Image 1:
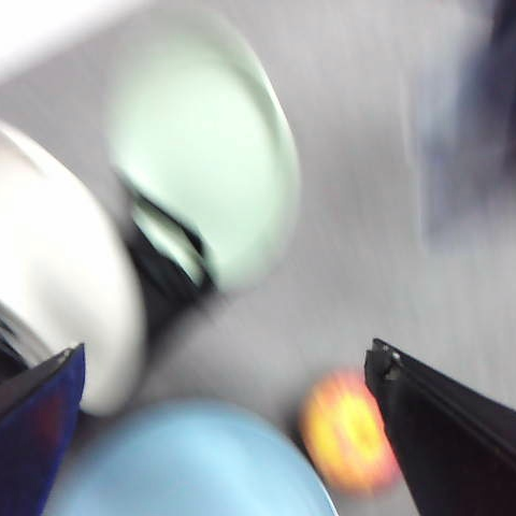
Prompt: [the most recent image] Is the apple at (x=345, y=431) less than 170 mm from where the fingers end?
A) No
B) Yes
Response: A)

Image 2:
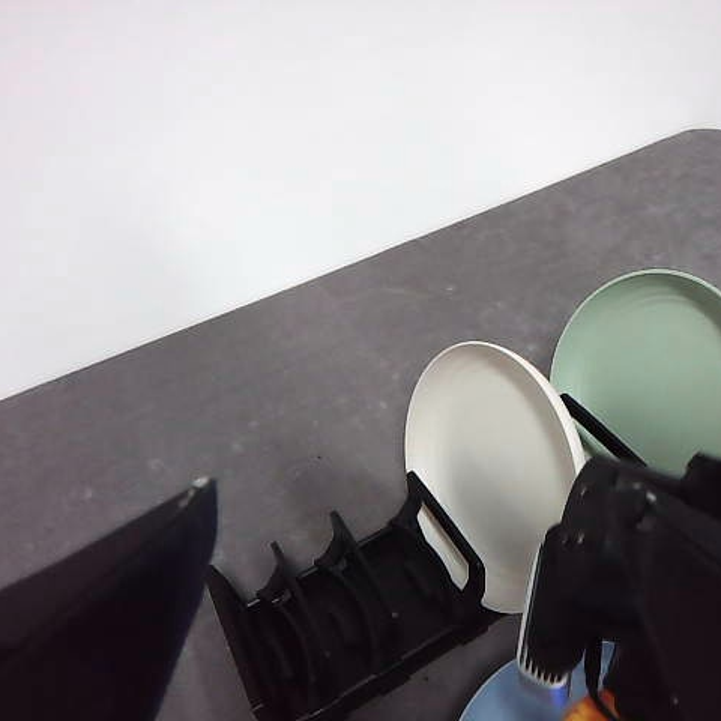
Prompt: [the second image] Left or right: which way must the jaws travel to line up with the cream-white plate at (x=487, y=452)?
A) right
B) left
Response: A)

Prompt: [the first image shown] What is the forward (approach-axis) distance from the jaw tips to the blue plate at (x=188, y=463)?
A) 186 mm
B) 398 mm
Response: A)

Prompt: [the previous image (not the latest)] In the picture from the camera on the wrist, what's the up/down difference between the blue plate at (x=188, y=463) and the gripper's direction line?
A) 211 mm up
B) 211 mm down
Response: B)

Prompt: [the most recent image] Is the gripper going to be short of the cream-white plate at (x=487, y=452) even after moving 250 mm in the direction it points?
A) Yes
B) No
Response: A)

